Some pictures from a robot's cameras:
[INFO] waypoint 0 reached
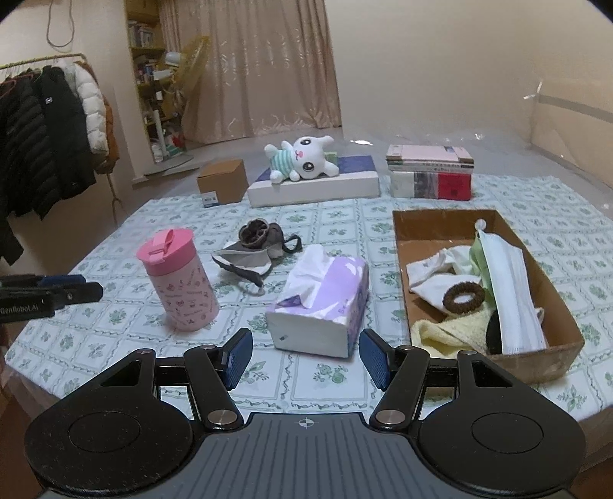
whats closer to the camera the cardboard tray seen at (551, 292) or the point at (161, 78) the cardboard tray seen at (551, 292)
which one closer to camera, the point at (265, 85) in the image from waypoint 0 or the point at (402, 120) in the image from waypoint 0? Should be the point at (402, 120) in the image from waypoint 0.
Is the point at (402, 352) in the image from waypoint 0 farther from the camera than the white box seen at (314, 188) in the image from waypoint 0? No
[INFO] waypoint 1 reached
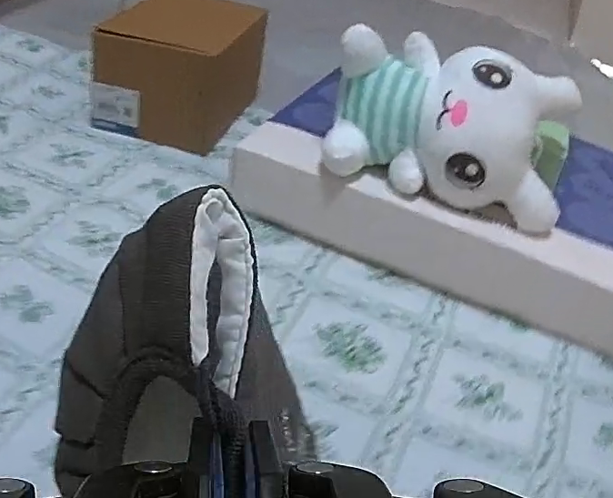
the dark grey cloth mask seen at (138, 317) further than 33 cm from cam No
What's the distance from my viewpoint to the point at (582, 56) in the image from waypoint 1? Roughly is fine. 111 cm.
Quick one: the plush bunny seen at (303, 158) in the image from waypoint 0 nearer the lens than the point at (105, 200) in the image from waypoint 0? Yes
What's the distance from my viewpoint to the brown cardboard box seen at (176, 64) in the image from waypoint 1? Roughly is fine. Depth: 58 cm.
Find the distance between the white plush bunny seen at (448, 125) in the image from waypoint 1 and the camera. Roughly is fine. It's 47 cm away.
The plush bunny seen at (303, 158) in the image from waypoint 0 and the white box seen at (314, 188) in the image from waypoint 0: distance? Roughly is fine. Approximately 9 cm.
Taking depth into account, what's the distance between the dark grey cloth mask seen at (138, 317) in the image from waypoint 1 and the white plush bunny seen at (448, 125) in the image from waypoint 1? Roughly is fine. Somewhere around 37 cm.
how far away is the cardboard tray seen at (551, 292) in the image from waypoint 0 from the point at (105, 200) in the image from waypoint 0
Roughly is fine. Roughly 209 cm.
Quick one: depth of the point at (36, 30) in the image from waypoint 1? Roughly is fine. Estimated at 80 cm.
